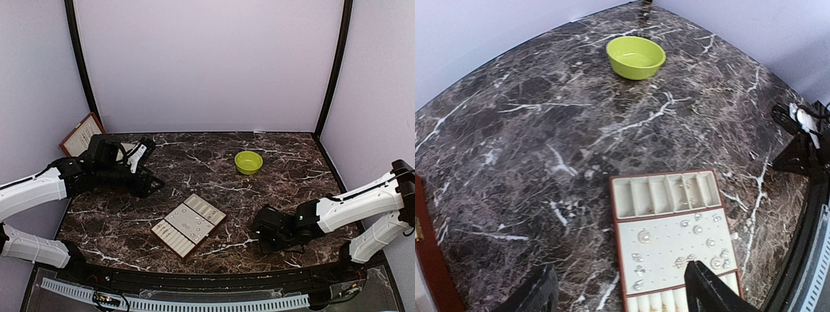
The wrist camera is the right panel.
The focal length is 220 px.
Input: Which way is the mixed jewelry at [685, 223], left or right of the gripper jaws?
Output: For the mixed jewelry at [685, 223], it's right.
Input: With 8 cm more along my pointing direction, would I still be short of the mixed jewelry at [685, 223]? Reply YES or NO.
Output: YES.
